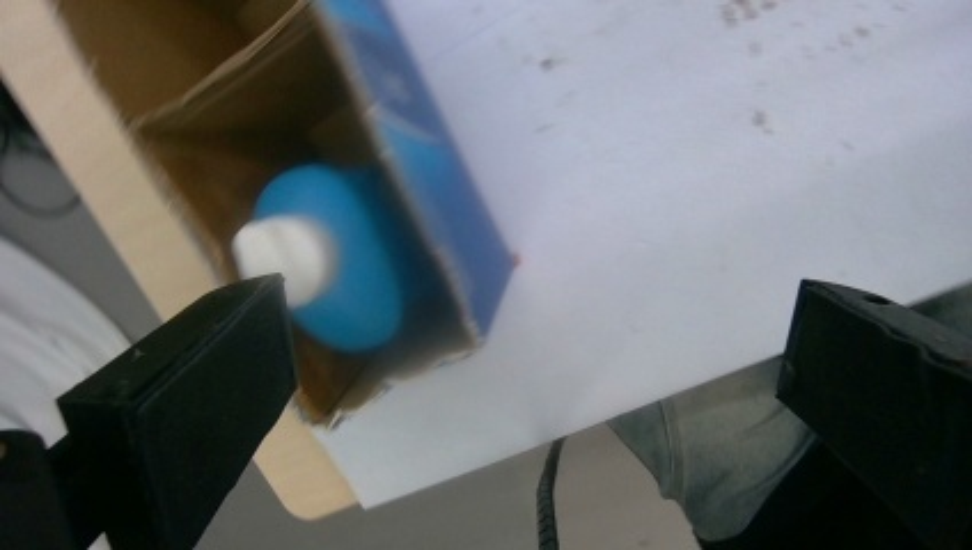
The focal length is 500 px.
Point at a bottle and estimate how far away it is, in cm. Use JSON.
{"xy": [326, 234], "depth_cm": 18.7}
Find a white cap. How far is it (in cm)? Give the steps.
Position in the image: (280, 244)
Opposite edges: (244, 227), (329, 281)
Apparent size = √((329 - 244)² + (281 - 227)²) = 101 px
Physical size ≈ 3.4 cm
Distance from the camera = focal length × physical size / apparent size = 500 × 3.4 / 101 = 16.8 cm
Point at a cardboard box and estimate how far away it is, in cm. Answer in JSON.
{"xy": [257, 85], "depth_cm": 22.5}
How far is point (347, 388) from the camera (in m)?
0.255
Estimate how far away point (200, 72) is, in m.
0.273
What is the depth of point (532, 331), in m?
0.377
